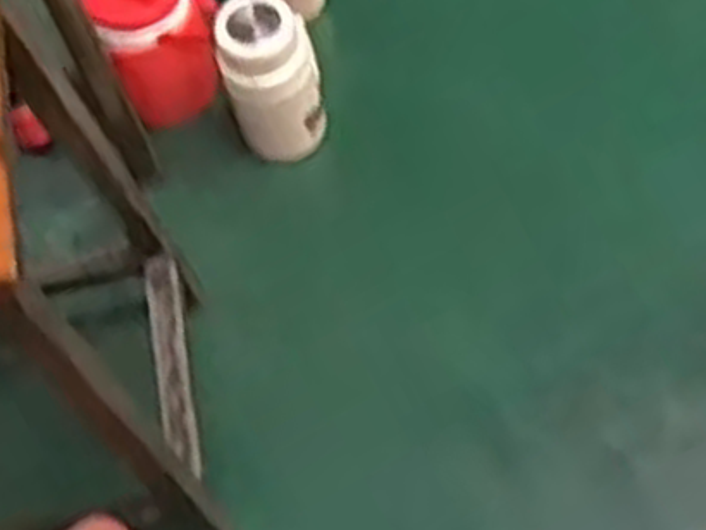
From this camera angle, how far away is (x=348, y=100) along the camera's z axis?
146.5 centimetres

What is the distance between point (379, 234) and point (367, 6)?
0.974 feet

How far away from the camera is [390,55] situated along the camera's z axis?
148.2 centimetres

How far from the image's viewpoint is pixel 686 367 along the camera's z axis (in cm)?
127.0

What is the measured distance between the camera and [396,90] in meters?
1.460

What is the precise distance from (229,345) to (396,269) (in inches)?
7.90

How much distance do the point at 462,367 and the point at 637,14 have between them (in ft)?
1.606

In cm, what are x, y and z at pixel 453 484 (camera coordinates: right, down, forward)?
(10.5, 22.7, 128.2)

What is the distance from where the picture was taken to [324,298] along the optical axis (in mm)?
1373

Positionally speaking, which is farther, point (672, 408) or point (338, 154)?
point (338, 154)

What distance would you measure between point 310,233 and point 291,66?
192 mm

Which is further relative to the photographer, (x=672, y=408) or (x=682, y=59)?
(x=682, y=59)

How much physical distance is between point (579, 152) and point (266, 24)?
0.379m

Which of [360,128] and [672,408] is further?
[360,128]

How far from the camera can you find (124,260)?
4.173 ft

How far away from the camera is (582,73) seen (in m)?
1.442

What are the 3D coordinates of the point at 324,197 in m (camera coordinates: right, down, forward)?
(-0.031, -0.077, 1.427)

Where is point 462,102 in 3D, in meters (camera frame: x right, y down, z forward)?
(0.127, -0.188, 1.440)

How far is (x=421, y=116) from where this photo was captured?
56.78 inches

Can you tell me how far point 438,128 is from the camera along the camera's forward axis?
1433 millimetres

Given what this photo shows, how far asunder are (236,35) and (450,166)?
28.7 centimetres
